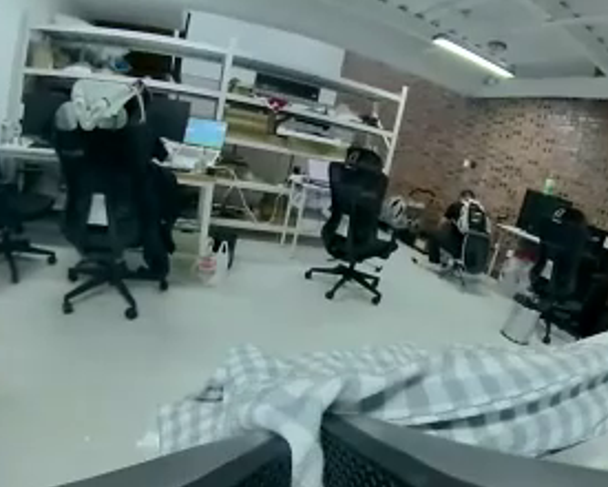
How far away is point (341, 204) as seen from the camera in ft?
7.75

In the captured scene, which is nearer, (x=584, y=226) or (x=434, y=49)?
(x=584, y=226)

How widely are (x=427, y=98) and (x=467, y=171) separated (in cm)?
165.2

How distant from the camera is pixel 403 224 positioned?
5.03m

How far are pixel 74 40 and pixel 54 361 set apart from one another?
301.6 cm

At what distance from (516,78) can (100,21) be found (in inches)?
216.21

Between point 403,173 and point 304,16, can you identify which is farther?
point 403,173

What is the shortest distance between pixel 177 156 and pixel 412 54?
10.439 feet

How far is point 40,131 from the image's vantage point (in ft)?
7.20

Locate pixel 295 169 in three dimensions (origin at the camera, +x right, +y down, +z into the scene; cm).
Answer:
(-8.8, -75.8, 335.9)

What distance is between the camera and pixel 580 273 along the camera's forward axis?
2.28 m

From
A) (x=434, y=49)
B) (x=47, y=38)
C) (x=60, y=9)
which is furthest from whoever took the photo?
(x=434, y=49)

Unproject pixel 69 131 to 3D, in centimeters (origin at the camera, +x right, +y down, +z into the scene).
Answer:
(-100.1, -48.6, 121.2)

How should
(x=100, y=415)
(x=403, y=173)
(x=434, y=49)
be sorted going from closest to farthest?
1. (x=100, y=415)
2. (x=434, y=49)
3. (x=403, y=173)

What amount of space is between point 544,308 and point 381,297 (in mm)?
1516

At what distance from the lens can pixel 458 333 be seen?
2320 millimetres

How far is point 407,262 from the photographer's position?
3802 mm

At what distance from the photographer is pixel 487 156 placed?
4.13 meters

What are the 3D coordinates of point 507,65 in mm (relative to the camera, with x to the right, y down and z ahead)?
(2664, -2331, 3709)

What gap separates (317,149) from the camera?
3.21m

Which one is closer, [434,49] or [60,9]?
[60,9]

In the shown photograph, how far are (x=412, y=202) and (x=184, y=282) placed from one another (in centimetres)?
393.9

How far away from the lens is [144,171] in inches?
57.04
